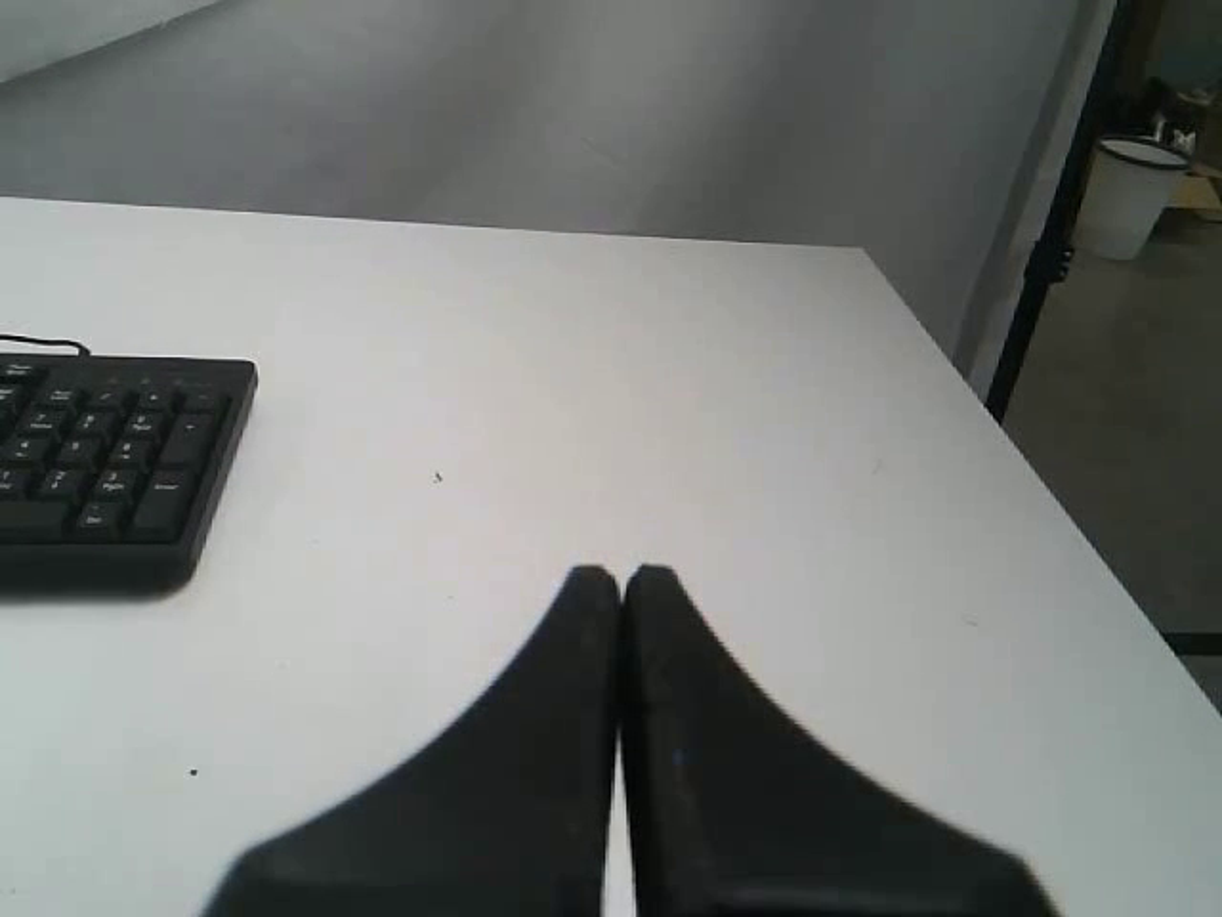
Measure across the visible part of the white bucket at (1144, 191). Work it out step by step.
Real span: about 41.5 cm
Edges: (1115, 259), (1147, 139)
Apparent span = sqrt((1147 - 1115)^2 + (259 - 139)^2) = 124 px
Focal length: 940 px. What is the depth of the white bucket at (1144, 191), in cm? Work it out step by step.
Distance from the camera = focal length * real span / apparent span = 940 * 41.5 / 124 = 314.6 cm
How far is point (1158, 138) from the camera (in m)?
3.28
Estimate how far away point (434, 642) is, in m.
0.35
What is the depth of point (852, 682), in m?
0.35
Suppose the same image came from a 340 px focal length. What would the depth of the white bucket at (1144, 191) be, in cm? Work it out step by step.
Distance from the camera = focal length * real span / apparent span = 340 * 41.5 / 124 = 113.8 cm
